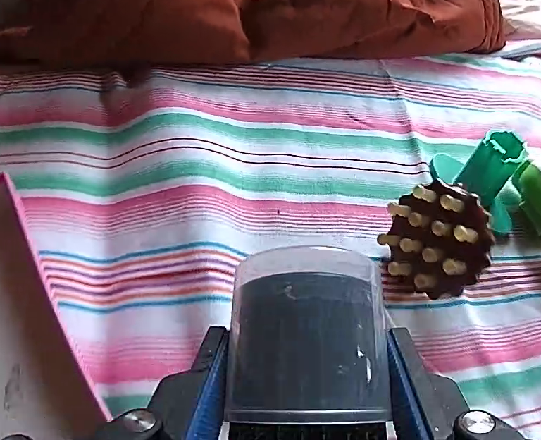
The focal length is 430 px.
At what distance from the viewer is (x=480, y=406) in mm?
195

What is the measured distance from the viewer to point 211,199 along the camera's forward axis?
24.4cm

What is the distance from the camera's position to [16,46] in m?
0.304

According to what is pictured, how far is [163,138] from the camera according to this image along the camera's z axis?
0.271 metres

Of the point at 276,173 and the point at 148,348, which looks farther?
the point at 276,173

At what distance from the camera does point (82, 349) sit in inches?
7.92

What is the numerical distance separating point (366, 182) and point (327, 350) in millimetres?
200

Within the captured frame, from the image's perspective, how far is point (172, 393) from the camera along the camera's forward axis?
3.45 inches

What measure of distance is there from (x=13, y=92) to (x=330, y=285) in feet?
1.079

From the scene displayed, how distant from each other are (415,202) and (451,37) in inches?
10.23

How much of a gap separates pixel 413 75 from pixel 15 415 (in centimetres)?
39.4

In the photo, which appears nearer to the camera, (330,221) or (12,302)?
(12,302)

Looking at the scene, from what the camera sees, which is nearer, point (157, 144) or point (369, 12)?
point (157, 144)

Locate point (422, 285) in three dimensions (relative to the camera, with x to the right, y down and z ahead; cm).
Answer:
(7.9, 3.4, 21.4)

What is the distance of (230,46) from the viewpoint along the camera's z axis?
1.028 ft

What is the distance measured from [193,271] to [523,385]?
0.642 feet

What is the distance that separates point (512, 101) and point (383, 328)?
35.3 cm

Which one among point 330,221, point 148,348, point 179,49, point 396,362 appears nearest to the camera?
point 396,362

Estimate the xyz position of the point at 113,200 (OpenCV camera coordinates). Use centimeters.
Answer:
(-9.9, -1.2, 25.9)

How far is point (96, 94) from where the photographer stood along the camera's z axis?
1.034 feet

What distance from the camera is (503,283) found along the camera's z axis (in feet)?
0.804

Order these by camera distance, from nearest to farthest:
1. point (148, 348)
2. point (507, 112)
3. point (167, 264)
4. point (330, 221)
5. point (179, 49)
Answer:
1. point (148, 348)
2. point (167, 264)
3. point (330, 221)
4. point (179, 49)
5. point (507, 112)

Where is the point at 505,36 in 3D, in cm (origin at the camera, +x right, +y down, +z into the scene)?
(28.6, -23.0, 44.3)
